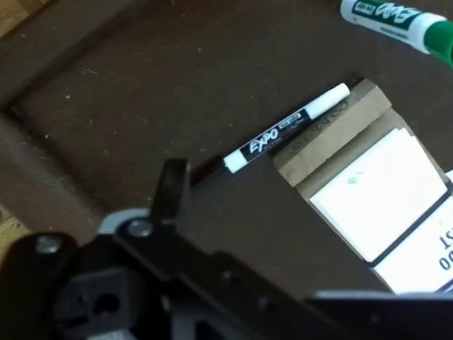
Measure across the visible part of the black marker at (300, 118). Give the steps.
Real size ≈ 9.2 cm
Edge pixels: (225, 167), (348, 88)
Size in the image = √((348 - 225)² + (167 - 88)²) = 146 px
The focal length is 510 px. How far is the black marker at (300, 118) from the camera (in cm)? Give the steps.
Distance from the camera = focal length × real size / size in the image = 510 × 9.2 / 146 = 32.1 cm
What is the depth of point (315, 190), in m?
0.327
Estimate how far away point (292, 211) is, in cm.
35.2
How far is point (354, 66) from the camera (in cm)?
32.4
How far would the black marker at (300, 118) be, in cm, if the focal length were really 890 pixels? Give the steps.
Distance from the camera = focal length × real size / size in the image = 890 × 9.2 / 146 = 56.1 cm
